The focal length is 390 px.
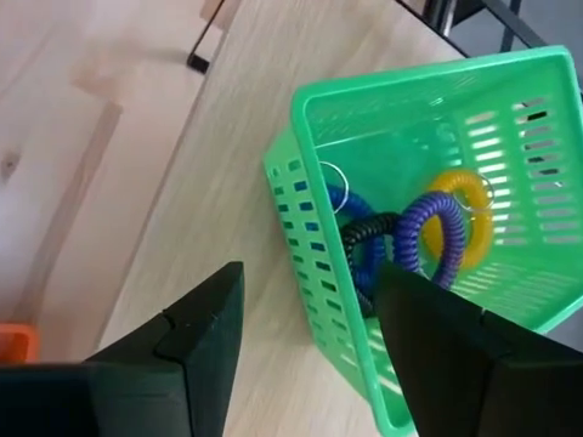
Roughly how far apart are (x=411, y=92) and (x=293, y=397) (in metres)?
0.14

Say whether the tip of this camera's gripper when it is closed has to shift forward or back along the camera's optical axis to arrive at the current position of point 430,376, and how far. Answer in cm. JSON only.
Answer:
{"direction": "back", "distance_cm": 3.2}

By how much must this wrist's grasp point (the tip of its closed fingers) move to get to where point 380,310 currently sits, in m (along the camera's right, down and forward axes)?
(0.015, 0.005, -0.007)

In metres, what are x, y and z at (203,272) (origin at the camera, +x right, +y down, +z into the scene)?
(-0.035, 0.021, 0.155)

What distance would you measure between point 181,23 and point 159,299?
0.24 metres

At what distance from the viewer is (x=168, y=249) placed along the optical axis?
0.15 metres

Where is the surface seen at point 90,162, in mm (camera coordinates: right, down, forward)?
(-139, -39, 268)

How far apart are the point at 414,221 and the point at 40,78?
255 millimetres

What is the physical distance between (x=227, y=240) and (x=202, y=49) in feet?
0.69

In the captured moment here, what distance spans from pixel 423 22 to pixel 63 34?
9.24 inches

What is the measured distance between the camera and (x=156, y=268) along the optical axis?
14.7 cm

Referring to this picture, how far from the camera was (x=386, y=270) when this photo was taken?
101 mm

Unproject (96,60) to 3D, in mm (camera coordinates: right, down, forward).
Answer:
(-138, -112, 274)

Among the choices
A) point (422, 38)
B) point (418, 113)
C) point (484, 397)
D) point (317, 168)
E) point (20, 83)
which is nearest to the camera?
point (484, 397)

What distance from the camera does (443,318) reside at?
0.238 ft

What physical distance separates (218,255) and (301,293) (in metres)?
0.04

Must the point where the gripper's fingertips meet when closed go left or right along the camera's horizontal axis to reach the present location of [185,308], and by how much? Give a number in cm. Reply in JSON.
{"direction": "left", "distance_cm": 2.8}

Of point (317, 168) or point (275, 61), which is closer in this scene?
point (317, 168)

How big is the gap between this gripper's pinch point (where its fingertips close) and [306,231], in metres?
0.04

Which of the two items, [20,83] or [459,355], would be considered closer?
[459,355]

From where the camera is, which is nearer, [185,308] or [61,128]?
[185,308]

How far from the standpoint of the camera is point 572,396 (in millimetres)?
45

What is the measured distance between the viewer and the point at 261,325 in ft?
0.55

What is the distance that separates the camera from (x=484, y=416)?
6.1 cm

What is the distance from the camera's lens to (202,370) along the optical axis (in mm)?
66

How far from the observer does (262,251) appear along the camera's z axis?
0.17m

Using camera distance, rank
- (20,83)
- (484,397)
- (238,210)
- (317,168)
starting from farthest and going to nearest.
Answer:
(20,83), (238,210), (317,168), (484,397)
